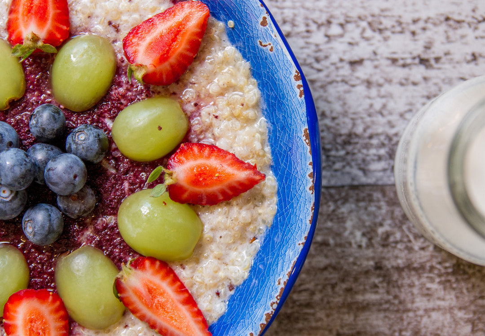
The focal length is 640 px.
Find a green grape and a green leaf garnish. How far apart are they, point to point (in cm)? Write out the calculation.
Green grape: pixel (158, 226), depth ≈ 22.4 cm
Green leaf garnish: pixel (31, 47), depth ≈ 23.0 cm
Difference across the image ≈ 7.9 cm
Depth difference = 23.0 - 22.4 = 0.6 cm
Straight-line distance = sqrt(difference across the image^2 + depth difference^2) = sqrt(7.9^2 + 0.6^2) = 7.9 cm
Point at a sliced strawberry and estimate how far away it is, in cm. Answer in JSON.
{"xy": [208, 175], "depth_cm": 22.7}
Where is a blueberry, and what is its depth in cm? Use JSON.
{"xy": [65, 174], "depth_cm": 21.4}
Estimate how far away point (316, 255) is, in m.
0.276
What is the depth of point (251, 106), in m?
0.238
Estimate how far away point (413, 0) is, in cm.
27.9
